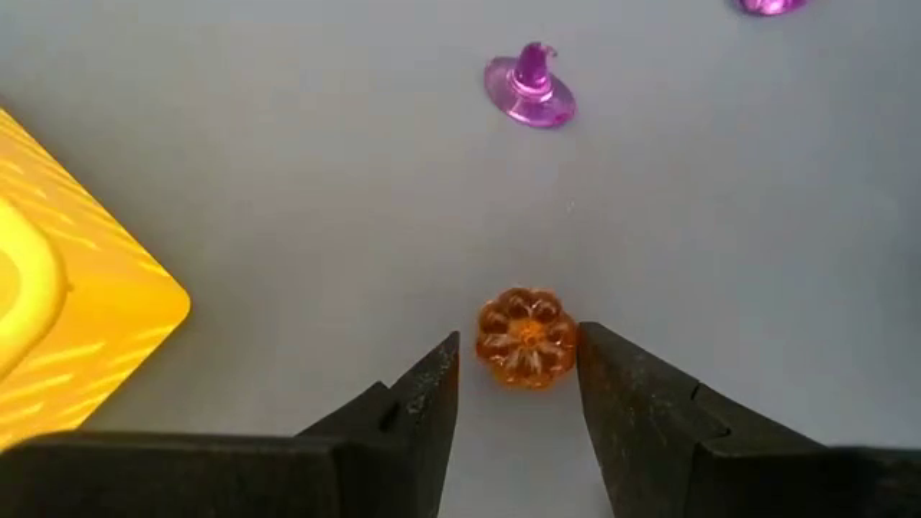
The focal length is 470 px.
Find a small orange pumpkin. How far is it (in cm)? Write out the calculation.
Position in the image: (527, 338)
Endpoints: (521, 386), (532, 288)
Span in pixels = sqrt((532 - 521)**2 + (386 - 288)**2) = 99 px
True span ~ 2.3 cm
Distance = focal length * true span / span in pixels = 470 * 2.3 / 99 = 10.9 cm
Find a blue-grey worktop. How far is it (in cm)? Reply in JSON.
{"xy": [288, 173], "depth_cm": 11.7}
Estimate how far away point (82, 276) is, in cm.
6.9
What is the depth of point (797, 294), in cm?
11.2
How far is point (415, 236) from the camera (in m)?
0.115
